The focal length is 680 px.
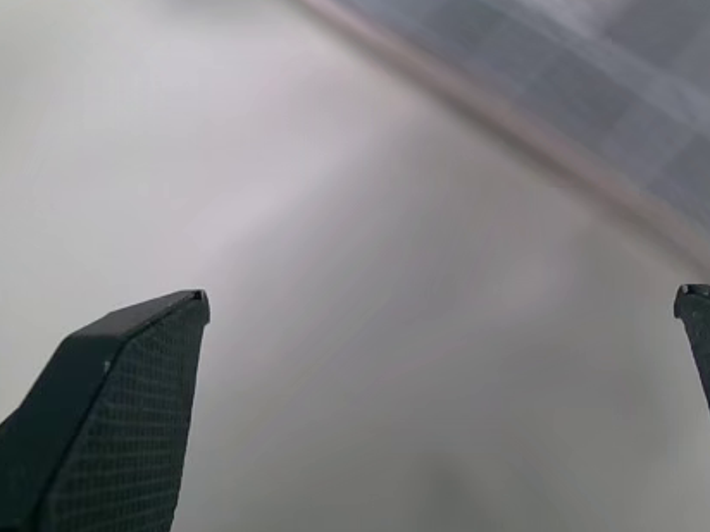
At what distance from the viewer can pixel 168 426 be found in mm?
87

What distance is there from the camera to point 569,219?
170mm

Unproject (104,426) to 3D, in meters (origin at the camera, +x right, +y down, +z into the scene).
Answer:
(-0.025, 0.016, 0.068)

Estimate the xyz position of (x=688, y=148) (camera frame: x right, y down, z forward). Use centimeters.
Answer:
(8.5, -3.0, 16.9)

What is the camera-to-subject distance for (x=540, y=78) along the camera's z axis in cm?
19.7

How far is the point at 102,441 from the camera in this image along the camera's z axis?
2.67 inches

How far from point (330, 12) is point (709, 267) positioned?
0.16m

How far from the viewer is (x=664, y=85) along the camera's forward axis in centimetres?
18.1

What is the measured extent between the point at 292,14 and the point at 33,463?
21.5 cm

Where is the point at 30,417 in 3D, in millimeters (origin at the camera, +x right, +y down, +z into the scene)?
(-31, 14, 66)

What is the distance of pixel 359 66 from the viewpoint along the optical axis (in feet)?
0.74

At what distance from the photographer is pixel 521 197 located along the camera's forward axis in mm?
179

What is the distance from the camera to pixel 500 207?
180 millimetres

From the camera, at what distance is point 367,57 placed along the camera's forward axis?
0.23 m
